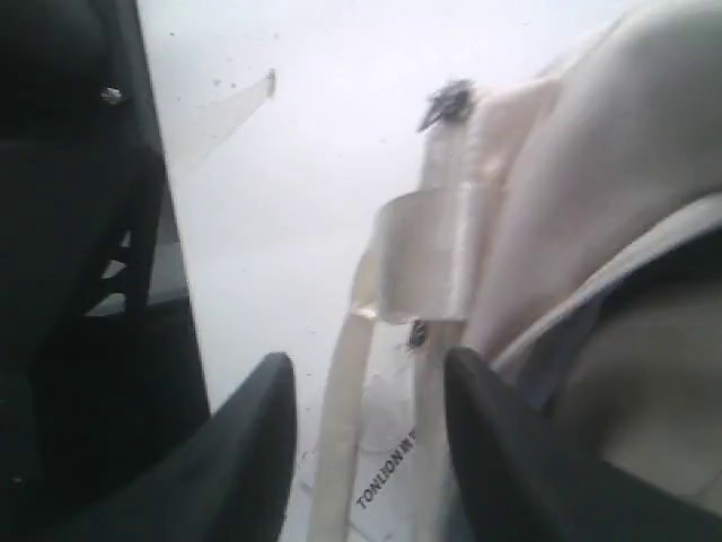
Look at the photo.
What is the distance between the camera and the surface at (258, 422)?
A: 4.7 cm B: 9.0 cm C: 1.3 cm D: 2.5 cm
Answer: B: 9.0 cm
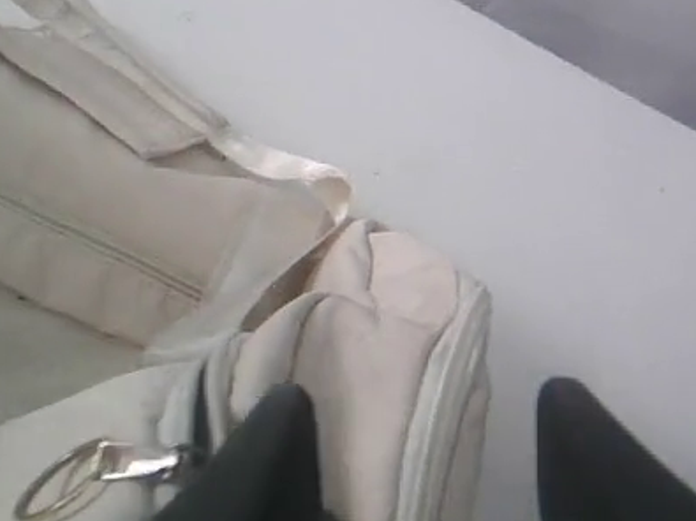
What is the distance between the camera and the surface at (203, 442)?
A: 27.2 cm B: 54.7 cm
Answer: A: 27.2 cm
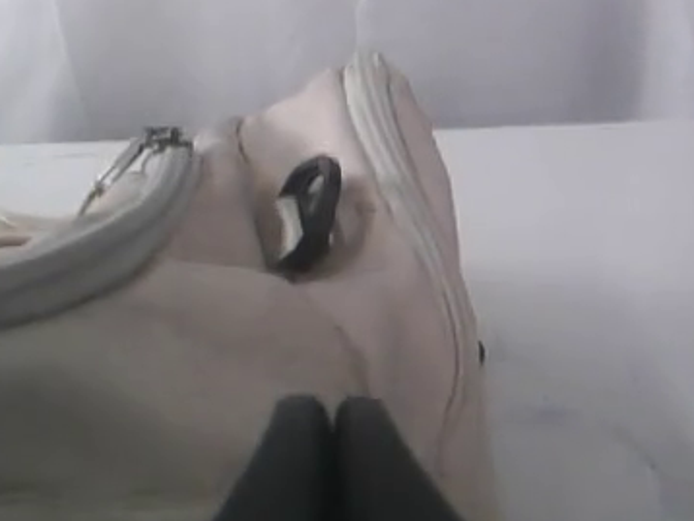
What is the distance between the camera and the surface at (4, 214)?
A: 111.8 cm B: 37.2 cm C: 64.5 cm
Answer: C: 64.5 cm
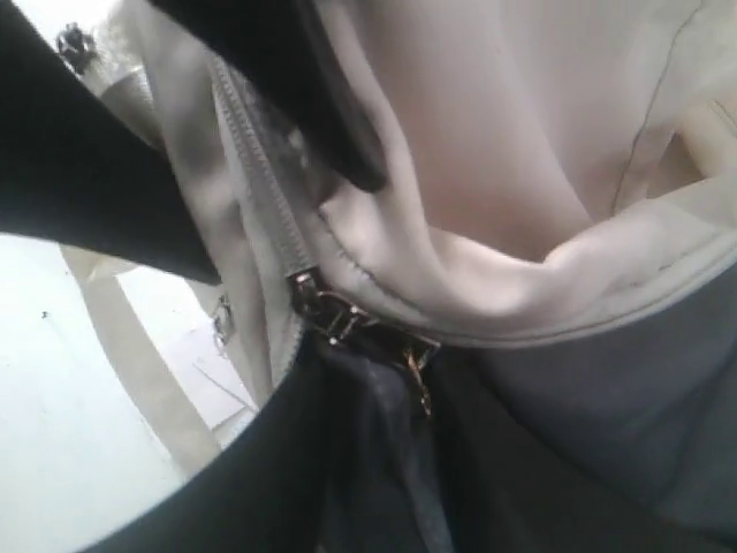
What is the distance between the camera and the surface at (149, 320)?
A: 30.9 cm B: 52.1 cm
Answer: A: 30.9 cm
